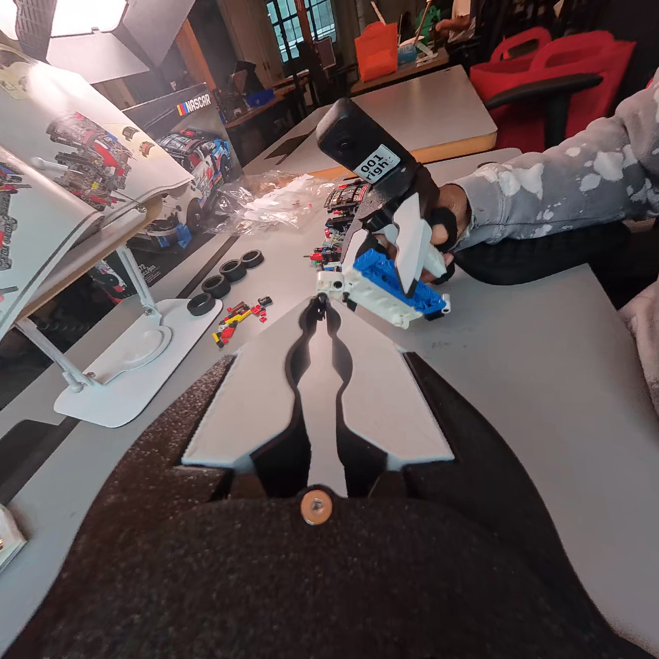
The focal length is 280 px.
**Question:** From the camera's point of view, is the point at (502,265) more than 18 cm away? (yes/no)
**Answer:** Yes

**Question:** Work out how far the point at (402,214) is from the camera's viewpoint. Report lengths in cm. Roughly is fine.
**Answer:** 24

**Question:** Please determine how far apart the point at (237,66) and the point at (226,644) are. Report lengths in cm. Roughly is fine.
**Answer:** 397

**Question:** please estimate depth for the point at (246,440)
Report lengths in cm. Roughly is fine.
**Answer:** 7

**Question:** Checking: how far is the point at (237,66) from my camera right now (cm)? Roughly is fine.
**Answer:** 280

**Question:** Calculate the distance from the point at (43,33) to the point at (246,440). Report lengths in cm. Roughly is fine.
**Answer:** 60

